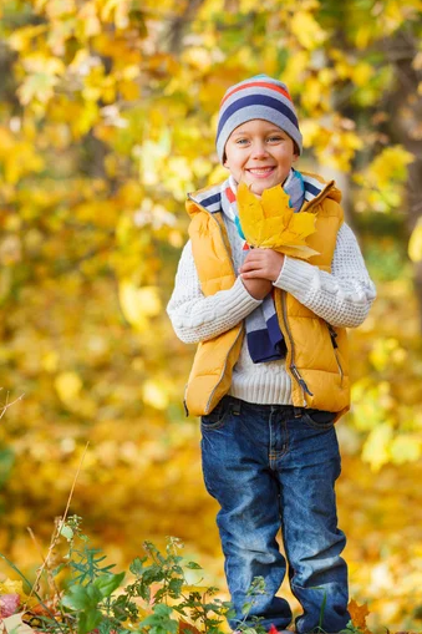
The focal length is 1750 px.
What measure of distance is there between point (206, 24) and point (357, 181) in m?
1.33

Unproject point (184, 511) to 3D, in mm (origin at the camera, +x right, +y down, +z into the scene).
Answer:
(-194, 1443, 13003)

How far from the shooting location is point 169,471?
1442 cm

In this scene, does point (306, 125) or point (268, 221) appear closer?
point (268, 221)

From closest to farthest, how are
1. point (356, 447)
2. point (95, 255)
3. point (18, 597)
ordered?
point (18, 597), point (95, 255), point (356, 447)

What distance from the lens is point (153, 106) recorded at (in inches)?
341

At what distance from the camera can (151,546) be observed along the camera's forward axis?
457 centimetres

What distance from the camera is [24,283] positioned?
36.5 feet

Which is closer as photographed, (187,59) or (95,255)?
(187,59)

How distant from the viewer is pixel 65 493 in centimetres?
1347

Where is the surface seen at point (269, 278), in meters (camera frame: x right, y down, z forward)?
(0.16, -0.10, 4.75)

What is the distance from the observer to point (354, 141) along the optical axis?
891 cm

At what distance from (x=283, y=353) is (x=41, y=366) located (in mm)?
14105

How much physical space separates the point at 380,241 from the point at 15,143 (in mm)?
25009

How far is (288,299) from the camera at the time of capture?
4.92 metres

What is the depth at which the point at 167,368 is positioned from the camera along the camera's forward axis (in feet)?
63.0

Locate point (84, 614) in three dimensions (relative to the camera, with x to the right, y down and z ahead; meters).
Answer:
(-0.28, 0.65, 3.82)

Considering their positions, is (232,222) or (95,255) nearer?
(232,222)

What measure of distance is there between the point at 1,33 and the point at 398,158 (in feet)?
8.22

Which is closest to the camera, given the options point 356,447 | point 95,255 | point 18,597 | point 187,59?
point 18,597

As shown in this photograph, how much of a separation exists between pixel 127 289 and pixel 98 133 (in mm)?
898

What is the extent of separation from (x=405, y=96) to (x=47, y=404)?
4.54m

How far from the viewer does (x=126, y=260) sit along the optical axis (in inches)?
366
